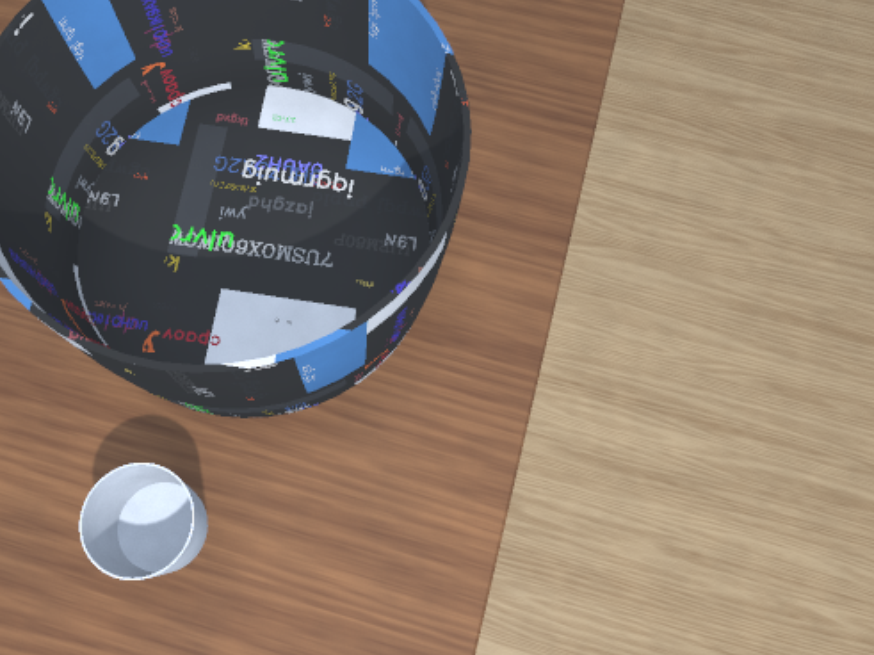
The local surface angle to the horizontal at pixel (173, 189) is 0 deg.
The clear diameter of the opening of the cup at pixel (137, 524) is 0.056 meters.
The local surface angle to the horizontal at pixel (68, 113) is 87 deg.
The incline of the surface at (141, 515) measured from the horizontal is 0 deg.
